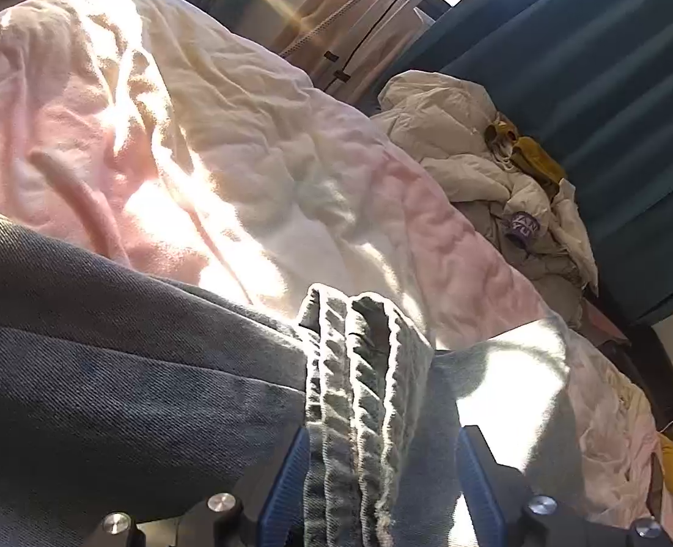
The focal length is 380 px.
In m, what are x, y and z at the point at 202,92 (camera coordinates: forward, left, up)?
(0.299, 0.124, 0.168)

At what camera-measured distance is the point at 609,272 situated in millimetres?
1366

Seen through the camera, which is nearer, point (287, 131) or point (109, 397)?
point (109, 397)

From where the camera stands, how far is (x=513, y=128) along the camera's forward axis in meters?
1.050

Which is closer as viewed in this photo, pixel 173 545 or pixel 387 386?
pixel 173 545

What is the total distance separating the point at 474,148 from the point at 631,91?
76.7 cm

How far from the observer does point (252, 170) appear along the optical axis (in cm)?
29.0

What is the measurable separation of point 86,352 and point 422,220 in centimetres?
36.3

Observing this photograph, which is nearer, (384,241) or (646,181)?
(384,241)

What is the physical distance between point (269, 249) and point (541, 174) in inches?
36.71

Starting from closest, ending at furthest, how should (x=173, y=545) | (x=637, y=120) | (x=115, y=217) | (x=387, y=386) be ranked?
(x=173, y=545), (x=387, y=386), (x=115, y=217), (x=637, y=120)

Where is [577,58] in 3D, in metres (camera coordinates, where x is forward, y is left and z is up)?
(0.973, -0.803, 0.821)

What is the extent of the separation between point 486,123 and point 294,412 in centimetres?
113.4

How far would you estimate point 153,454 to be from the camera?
10.0 centimetres

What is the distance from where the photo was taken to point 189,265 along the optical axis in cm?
20.7

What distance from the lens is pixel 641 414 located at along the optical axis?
0.530 meters

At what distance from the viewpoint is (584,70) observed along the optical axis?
988 millimetres

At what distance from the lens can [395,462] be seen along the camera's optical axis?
0.445 ft

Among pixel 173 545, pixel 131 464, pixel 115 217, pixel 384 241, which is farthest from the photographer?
pixel 384 241

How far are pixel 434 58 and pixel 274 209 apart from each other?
1.172 meters

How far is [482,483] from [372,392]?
0.079m

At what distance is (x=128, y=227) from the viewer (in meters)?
0.195

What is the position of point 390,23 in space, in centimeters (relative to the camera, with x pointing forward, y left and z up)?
(108.7, -15.2, 88.3)
